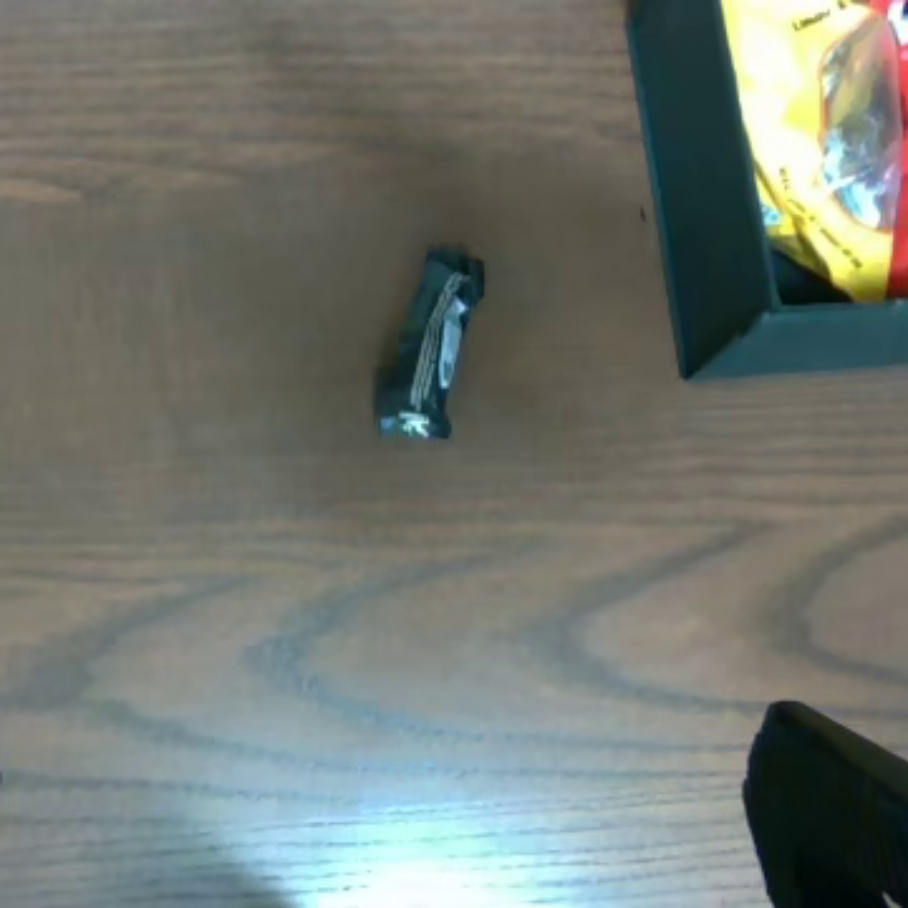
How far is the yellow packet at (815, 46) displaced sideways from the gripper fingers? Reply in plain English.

Something like 17.3 centimetres to the right.

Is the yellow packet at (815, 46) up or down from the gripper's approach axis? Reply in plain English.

Go up.

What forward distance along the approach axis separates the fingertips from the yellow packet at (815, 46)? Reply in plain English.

Looks like 27.8 centimetres.

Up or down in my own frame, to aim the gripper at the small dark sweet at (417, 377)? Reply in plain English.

It's down.

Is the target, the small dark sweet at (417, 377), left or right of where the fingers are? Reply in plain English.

For the small dark sweet at (417, 377), it's right.

